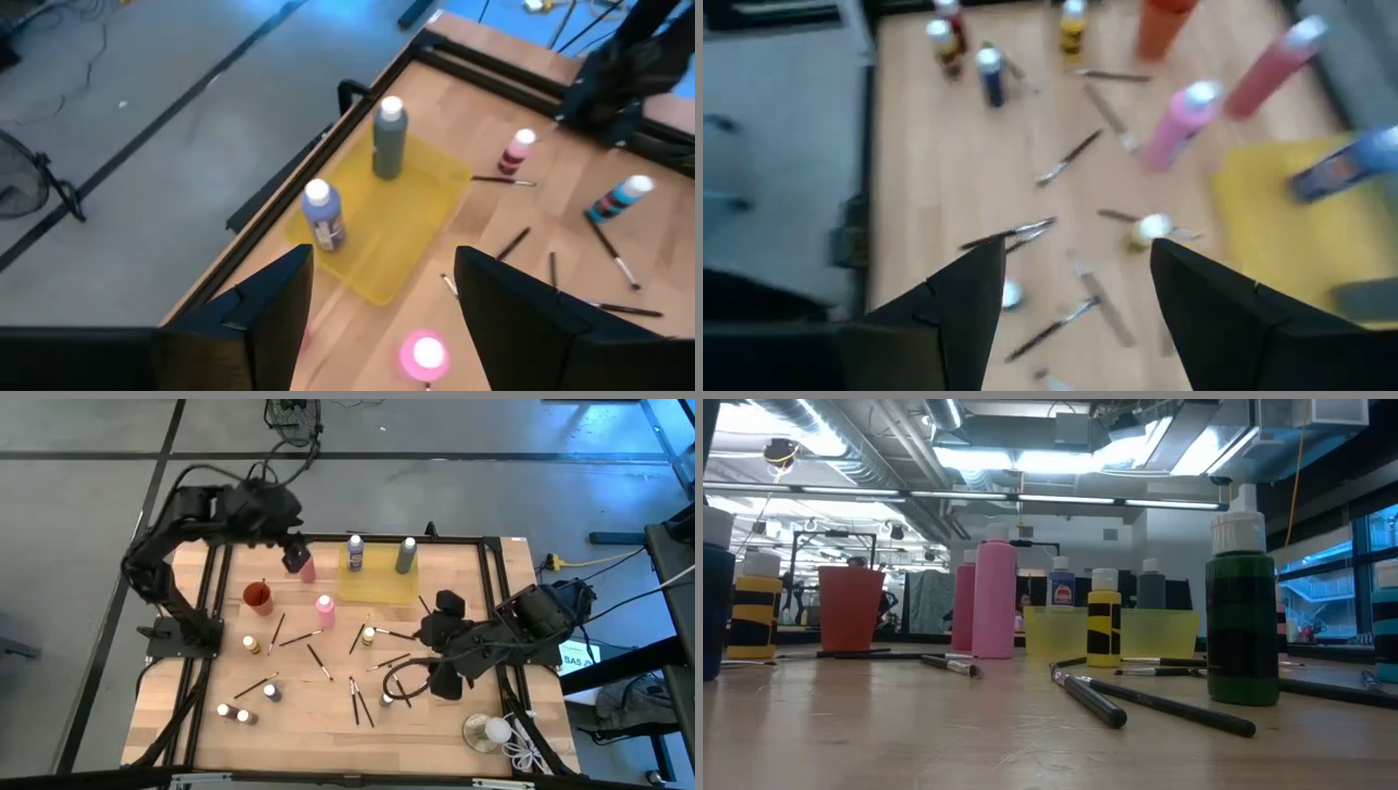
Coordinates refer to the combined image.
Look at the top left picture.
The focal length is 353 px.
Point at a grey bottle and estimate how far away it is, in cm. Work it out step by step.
Pixel: (388, 138)
Edge pixels: (374, 136), (405, 139)
Size in pixels = √((405 - 374)² + (139 - 136)²) = 31 px
Real size ≈ 4.7 cm
Depth = focal length · real size / size in pixels = 353 · 4.7 / 31 = 53.5 cm
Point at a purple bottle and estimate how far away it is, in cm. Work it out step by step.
Pixel: (323, 213)
Edge pixels: (305, 217), (341, 212)
Size in pixels = √((341 - 305)² + (217 - 212)²) = 36 px
Real size ≈ 4.3 cm
Depth = focal length · real size / size in pixels = 353 · 4.3 / 36 = 42.2 cm
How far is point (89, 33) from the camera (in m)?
2.16
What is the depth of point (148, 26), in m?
2.18
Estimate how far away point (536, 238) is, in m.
0.55
